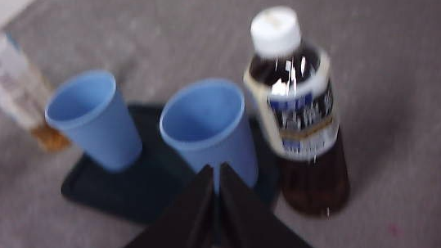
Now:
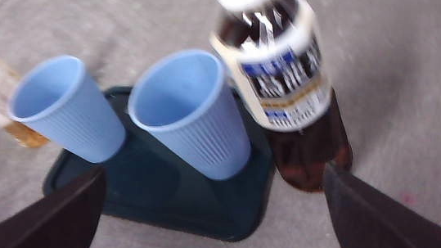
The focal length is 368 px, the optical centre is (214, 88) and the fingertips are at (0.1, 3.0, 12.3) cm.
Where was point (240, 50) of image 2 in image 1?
[270, 89]
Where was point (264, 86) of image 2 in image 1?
[285, 120]
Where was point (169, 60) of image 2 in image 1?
[196, 88]
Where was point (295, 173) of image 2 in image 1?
[300, 197]
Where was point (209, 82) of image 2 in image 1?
[231, 110]
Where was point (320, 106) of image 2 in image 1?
[329, 142]
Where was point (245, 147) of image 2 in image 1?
[254, 171]
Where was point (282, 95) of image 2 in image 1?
[299, 129]
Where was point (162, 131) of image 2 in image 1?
[187, 149]
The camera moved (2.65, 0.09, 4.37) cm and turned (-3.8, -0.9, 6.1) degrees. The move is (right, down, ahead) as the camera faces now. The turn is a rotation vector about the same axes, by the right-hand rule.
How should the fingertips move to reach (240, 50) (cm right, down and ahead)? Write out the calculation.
In image 1: (270, 89)
Lens distortion: small
With the camera's turn undone = (270, 89) rotated by (3.8, 0.9, -6.1) degrees = (275, 58)
Parallax in x = 275 − 240 = 35 px
Pixels from centre = 275 − 214 = 61 px
Depth = (focal length × move right − pixels from centre × move ahead) ÷ parallax = (368 × 2.65 − 61 × 4.37) ÷ 35 = (975.2 − 266.57) ÷ 35 = 708.63 ÷ 35 = 20.2 cm
Right of the camera = (x − centre x) × depth ÷ focal length = (240 − 214) × 20.2 ÷ 368 = 1.4 cm
Down from the camera = (y − centre y) × depth ÷ focal length = (50 − 88) × 20.2 ÷ 368 = -2.1 cm
Offset = (right, down, depth) − fingertips = (1.4, -2.1, 20.2) − (0.1, 3.0, 12.3) = (1.3, -5.1, 7.9) cm
Between the fingers? no
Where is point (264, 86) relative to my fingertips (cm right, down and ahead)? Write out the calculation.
In image 1: (285, 120)
Lens distortion: small
With the camera's turn undone = (285, 120) rotated by (3.8, 0.9, -6.1) degrees = (292, 88)
Parallax in x = 292 − 264 = 28 px
Pixels from centre = 292 − 214 = 78 px
Depth = (focal length × move right − pixels from centre × move ahead) ÷ parallax = (368 × 2.65 − 78 × 4.37) ÷ 28 = (975.2 − 340.86) ÷ 28 = 634.34 ÷ 28 = 22.7 cm
Right of the camera = (x − centre x) × depth ÷ focal length = (264 − 214) × 22.7 ÷ 368 = 3.1 cm
Down from the camera = (y − centre y) × depth ÷ focal length = (86 − 88) × 22.7 ÷ 368 = -0.1 cm
Offset = (right, down, depth) − fingertips = (3.1, -0.1, 22.7) − (0.1, 3.0, 12.3) = (3.0, -3.1, 10.4) cm
Between the fingers? no
